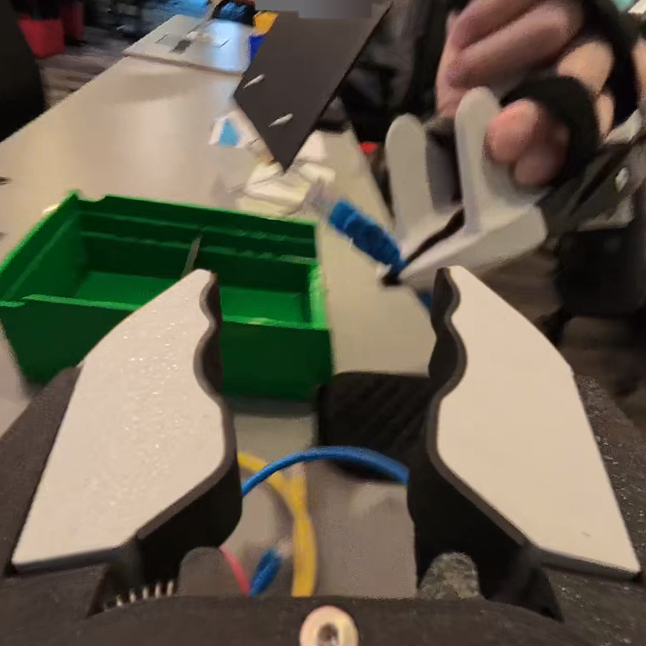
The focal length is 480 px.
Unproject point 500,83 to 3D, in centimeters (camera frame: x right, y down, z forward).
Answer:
(7.6, -10.2, 19.6)

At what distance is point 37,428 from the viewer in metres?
0.079

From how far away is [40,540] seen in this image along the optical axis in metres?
0.064

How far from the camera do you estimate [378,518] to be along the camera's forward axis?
397 millimetres

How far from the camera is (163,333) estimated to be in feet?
0.329

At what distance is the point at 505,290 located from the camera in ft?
7.417

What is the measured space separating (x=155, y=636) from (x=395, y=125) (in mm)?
191

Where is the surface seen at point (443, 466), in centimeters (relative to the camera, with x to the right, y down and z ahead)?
(1.9, 2.1, 7.2)

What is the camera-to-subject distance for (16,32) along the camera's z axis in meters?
1.334

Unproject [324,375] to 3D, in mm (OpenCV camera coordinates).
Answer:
(4, 48, 456)

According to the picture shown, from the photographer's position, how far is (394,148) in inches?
7.69

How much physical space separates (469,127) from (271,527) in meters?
0.323

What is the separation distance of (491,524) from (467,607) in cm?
1.5

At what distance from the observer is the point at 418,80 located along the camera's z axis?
1.979 meters

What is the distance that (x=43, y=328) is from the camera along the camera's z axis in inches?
15.61
